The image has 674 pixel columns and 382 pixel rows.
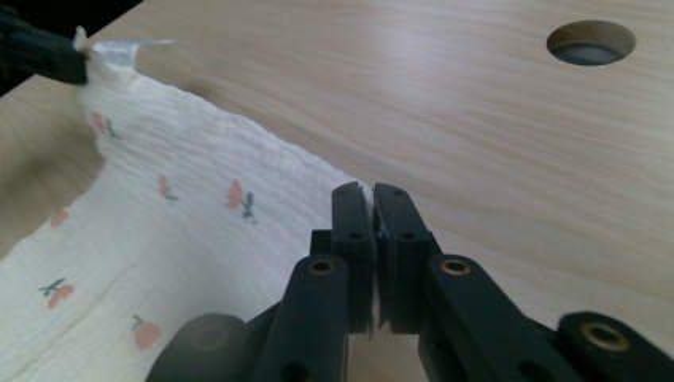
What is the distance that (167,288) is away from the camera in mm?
199

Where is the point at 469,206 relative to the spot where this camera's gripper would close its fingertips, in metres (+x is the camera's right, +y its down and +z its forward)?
(0.063, 0.002, 0.073)

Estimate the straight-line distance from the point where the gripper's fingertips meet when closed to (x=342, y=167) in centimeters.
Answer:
11.2

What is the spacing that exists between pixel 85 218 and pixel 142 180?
5.3 cm

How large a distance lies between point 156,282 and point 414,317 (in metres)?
0.179

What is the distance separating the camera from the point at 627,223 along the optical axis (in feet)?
0.522

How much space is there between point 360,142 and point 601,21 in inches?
7.41

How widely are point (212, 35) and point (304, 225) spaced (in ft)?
0.987

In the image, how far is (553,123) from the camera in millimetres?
200

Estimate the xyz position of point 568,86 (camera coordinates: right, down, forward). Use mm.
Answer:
(144, -64, 213)

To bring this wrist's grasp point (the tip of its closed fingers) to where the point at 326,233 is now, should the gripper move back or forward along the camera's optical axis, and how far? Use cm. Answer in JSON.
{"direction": "back", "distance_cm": 2.5}

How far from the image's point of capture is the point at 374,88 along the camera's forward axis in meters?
0.259

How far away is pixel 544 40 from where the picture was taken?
241 millimetres

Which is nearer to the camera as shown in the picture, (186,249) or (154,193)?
(186,249)

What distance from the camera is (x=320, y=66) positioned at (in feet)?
0.962

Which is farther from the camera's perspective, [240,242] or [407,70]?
[407,70]

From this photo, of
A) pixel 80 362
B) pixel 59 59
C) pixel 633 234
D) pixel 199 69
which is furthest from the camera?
pixel 199 69

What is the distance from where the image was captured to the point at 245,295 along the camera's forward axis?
0.591 feet

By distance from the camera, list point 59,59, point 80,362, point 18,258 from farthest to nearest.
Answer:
point 18,258 > point 59,59 > point 80,362

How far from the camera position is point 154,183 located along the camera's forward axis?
9.54 inches

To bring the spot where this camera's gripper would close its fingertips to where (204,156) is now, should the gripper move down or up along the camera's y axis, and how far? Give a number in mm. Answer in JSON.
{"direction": "up", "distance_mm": 28}

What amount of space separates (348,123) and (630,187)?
0.162m

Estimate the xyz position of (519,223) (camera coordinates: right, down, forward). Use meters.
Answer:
(0.092, 0.017, 0.173)

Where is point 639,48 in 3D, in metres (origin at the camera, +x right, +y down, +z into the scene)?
(0.189, -0.089, 0.215)

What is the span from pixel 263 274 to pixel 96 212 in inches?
6.28

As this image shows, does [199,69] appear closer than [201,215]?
No

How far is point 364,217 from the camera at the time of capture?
87 mm
